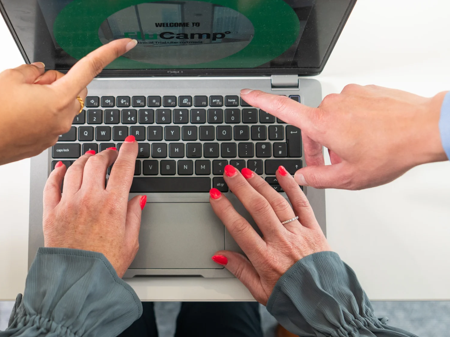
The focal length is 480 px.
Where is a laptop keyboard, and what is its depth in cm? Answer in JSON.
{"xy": [183, 140], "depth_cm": 51.6}
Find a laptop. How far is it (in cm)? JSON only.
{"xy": [183, 92], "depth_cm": 52.4}
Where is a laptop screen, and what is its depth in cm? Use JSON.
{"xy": [182, 29], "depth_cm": 47.5}
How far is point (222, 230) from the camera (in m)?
0.501
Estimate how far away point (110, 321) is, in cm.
45.0
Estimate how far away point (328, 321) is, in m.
0.454
